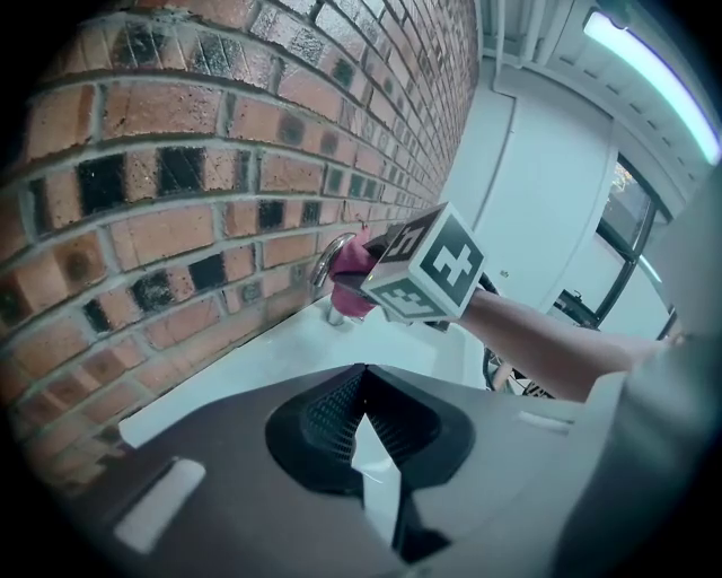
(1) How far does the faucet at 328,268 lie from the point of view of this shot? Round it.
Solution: 0.25 meters
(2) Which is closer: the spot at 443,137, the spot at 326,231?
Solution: The spot at 326,231
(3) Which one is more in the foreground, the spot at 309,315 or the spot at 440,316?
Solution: The spot at 440,316
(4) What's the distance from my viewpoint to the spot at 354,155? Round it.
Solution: 0.28 meters
